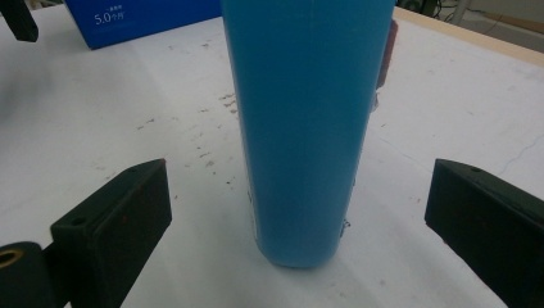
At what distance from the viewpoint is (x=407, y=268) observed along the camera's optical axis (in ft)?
0.56

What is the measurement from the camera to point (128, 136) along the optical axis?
0.27m

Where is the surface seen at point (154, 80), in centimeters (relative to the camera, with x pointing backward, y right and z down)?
(-34.7, -14.6, -9.2)

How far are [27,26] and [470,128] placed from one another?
474 millimetres

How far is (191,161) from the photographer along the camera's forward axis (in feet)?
0.80

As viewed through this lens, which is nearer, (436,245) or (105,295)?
(105,295)

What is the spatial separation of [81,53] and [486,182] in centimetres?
51.5

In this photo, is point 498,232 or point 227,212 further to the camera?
point 227,212

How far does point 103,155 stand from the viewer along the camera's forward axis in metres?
0.26

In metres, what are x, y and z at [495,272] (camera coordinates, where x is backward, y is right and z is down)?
(-0.073, 0.059, 0.031)

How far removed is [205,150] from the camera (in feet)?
0.82

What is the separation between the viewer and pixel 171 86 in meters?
0.33

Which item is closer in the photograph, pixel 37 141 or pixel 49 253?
pixel 49 253

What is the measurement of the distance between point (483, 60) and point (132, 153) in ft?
1.34

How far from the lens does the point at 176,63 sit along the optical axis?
0.37 meters

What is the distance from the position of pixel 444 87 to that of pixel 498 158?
0.10 metres

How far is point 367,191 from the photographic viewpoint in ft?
0.69

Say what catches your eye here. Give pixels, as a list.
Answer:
- bottle [308,128]
